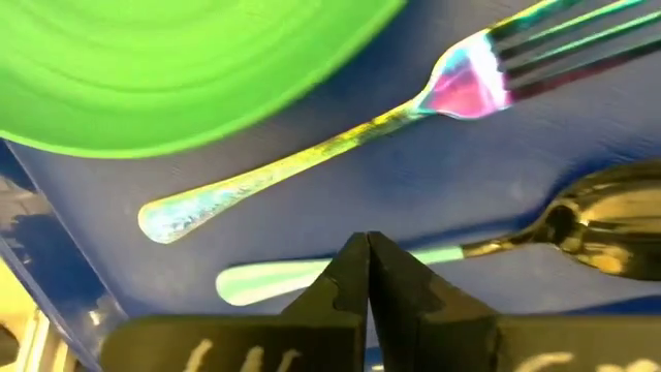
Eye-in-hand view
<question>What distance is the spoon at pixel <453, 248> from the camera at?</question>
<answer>Around 0.134 m.</answer>
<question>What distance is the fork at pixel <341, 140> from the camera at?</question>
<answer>Around 0.129 m.</answer>
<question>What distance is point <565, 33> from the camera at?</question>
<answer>Around 0.101 m.</answer>
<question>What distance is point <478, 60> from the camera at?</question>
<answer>Around 0.109 m.</answer>
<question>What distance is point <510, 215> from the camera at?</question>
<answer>Around 0.125 m.</answer>
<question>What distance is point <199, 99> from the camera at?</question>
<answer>Around 0.111 m.</answer>
